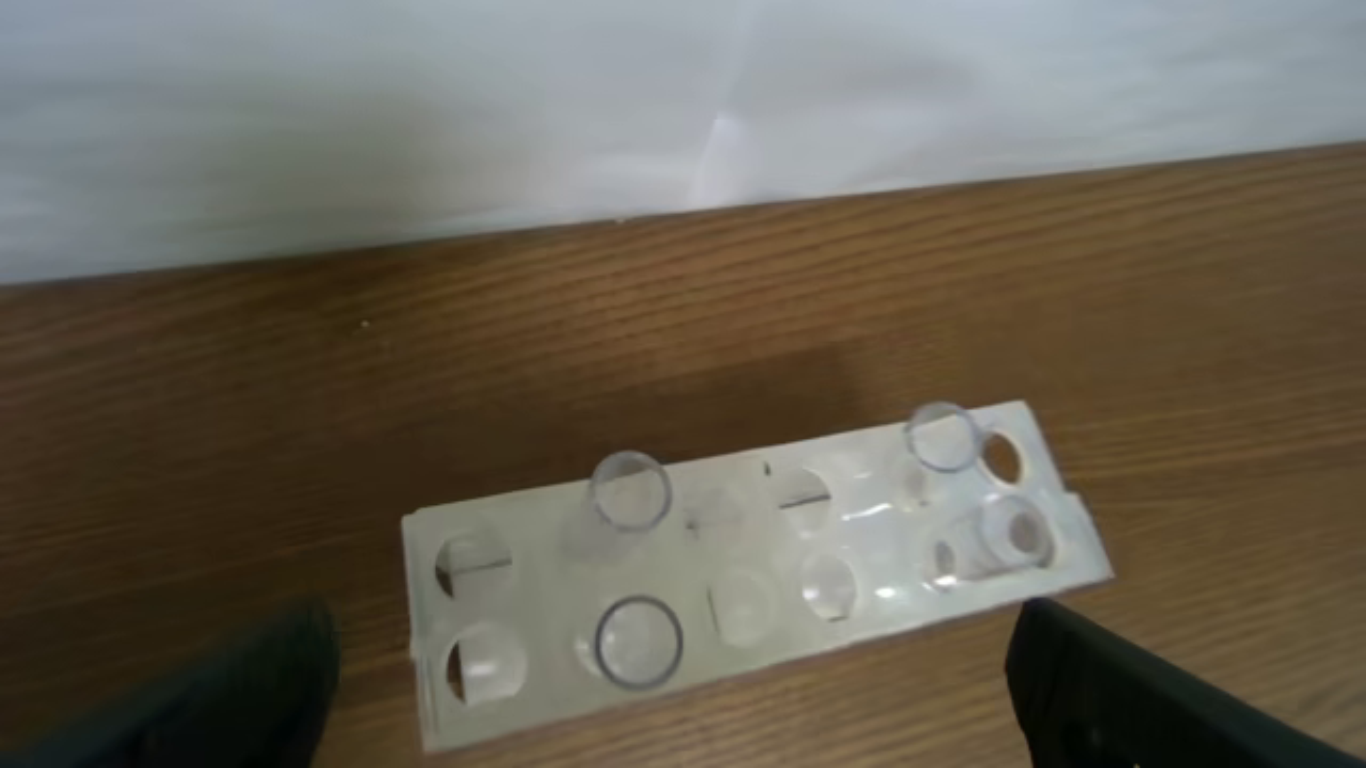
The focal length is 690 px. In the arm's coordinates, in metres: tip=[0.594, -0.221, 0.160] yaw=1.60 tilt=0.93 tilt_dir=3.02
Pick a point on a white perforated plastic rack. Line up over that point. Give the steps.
White perforated plastic rack: at (620, 587)
Spot straight below the gripper: (622, 669)
Gap right in the picture ≈ -0.002 m
Gap up in the picture ≈ 0.018 m
Picture right, in the arm's axes = (cos(yaw), sin(yaw)) = (cos(1.60), sin(1.60)) = (-0.029, 1.000)
Picture up, in the arm's axes = (-sin(yaw), cos(yaw)) = (-1.000, -0.029)
Move = gap right × picture right + gap up × picture up = -0.002 × (-0.029, 1.000) + 0.018 × (-1.000, -0.029) = (-0.018, -0.003) m
Target = tip + move = (0.594, -0.221) + (-0.018, -0.003) = (0.576, -0.224) m
Distance to move = √((-0.018)² + (-0.003)²) = 0.018 m
Lined up already (within 0.02 m)? 0.018 < 0.02, so yes
